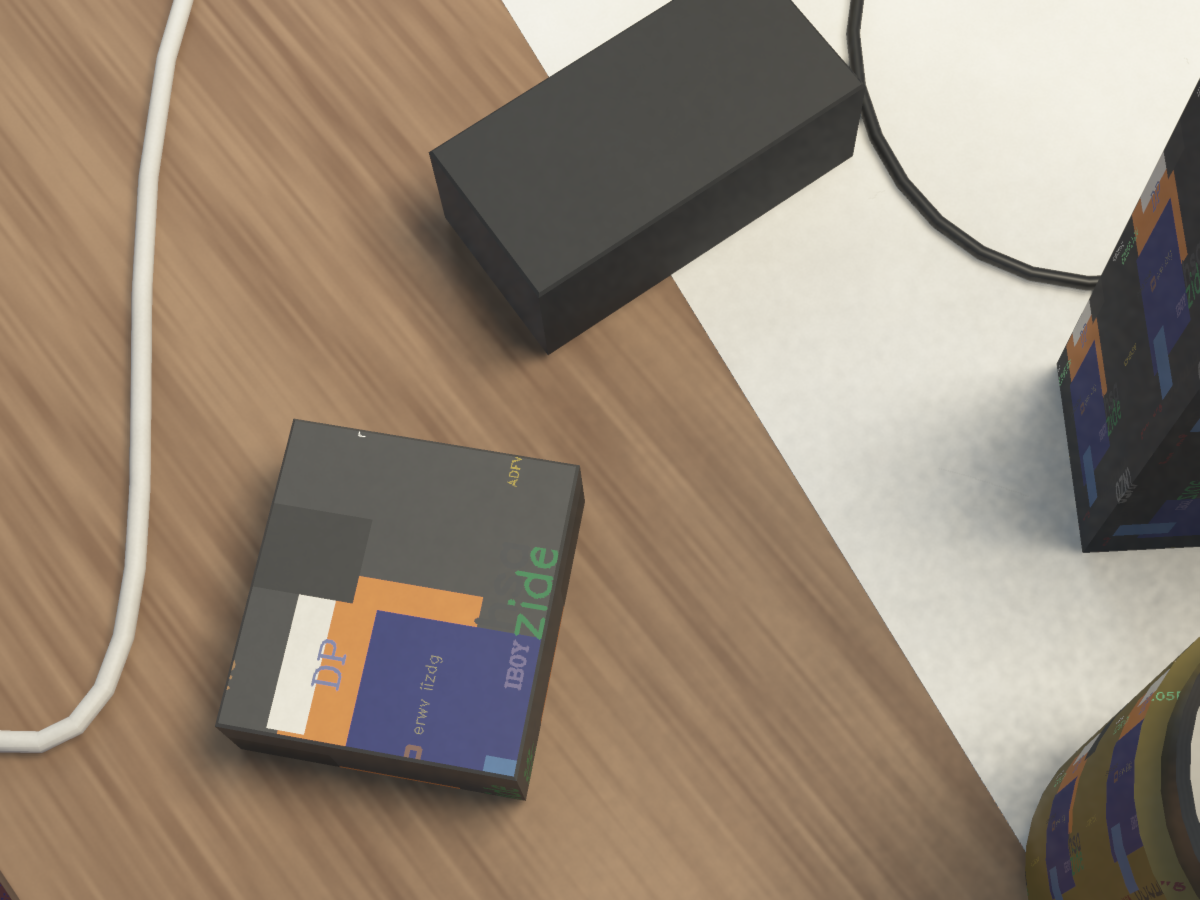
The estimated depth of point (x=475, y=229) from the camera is 19.5 inches.
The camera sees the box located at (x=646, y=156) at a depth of 19.1 inches.
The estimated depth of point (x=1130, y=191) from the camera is 20.5 inches.
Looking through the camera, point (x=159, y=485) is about 19.8 inches away.
